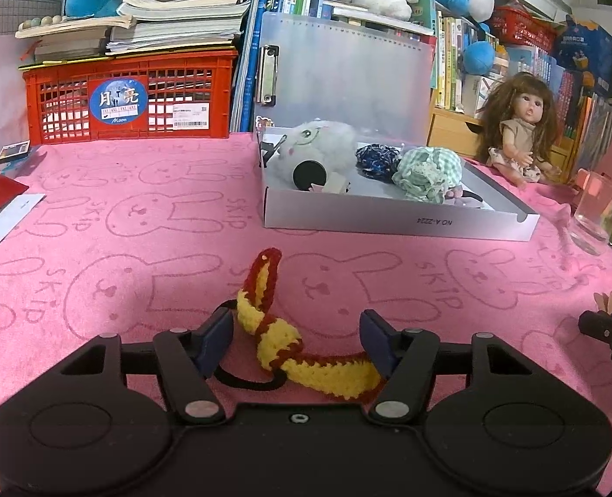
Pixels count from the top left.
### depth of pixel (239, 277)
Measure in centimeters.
20.6 cm

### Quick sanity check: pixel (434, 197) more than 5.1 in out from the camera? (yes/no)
yes

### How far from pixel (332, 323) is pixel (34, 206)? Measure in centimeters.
30.6 cm

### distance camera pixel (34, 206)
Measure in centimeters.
24.0 cm

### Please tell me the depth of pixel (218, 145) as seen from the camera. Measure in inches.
17.6 in

